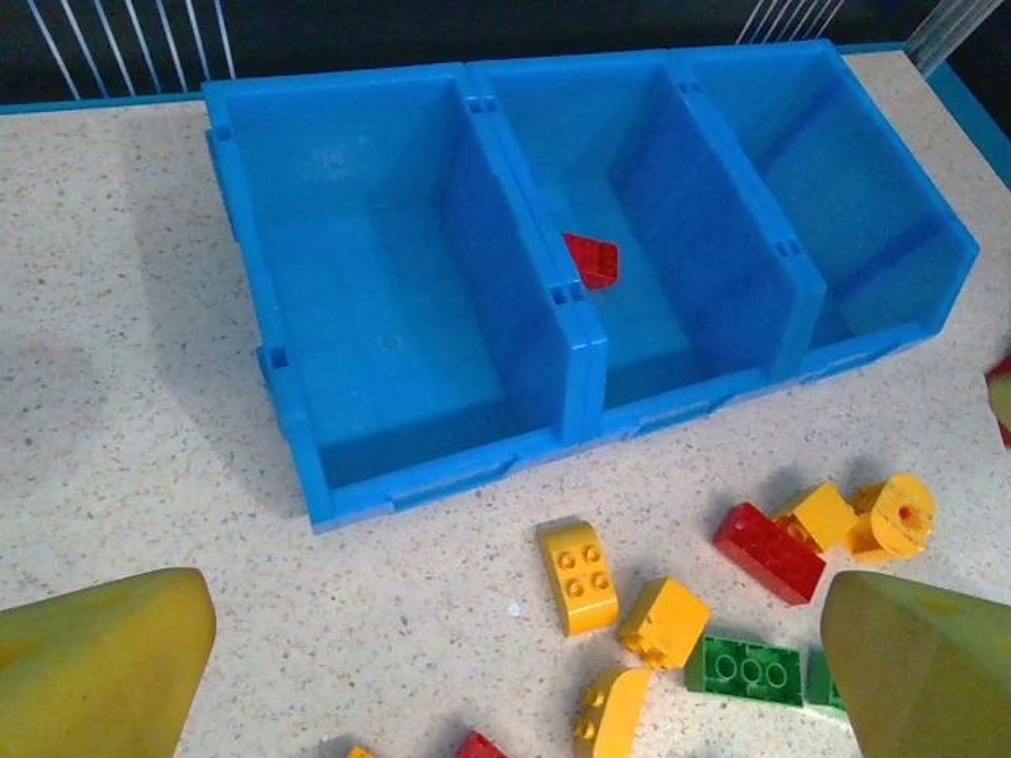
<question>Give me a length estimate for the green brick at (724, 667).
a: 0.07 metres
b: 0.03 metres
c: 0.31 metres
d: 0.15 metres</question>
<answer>a: 0.07 metres</answer>
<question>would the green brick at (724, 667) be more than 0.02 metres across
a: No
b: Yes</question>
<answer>b: Yes</answer>
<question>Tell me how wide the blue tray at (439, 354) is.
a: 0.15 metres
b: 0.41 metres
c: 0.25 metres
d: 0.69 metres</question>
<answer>c: 0.25 metres</answer>
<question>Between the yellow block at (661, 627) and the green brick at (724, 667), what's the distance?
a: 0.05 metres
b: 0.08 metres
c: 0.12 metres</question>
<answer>a: 0.05 metres</answer>
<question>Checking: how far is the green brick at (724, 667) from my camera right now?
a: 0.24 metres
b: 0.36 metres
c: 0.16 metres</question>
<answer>b: 0.36 metres</answer>
